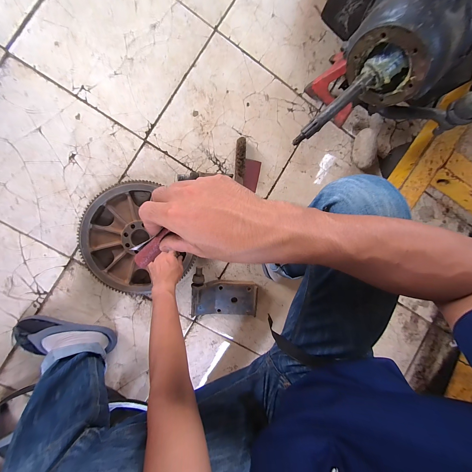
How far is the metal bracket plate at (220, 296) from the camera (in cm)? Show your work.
Edge pixels: (191, 298), (257, 298)
Real size ≈ 20.7 cm
Size in the image = 257 - 191 = 66 px
Focal length ≈ 210 px
Depth = focal length · real size / size in the image = 210 · 20.7 / 66 = 65.9 cm
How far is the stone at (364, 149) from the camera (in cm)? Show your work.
Edge pixels: (368, 127), (361, 170)
Real size ≈ 14.6 cm
Size in the image = √((368 - 361)² + (170 - 127)²) = 44 px
Depth = focal length · real size / size in the image = 210 · 14.6 / 44 = 69.7 cm
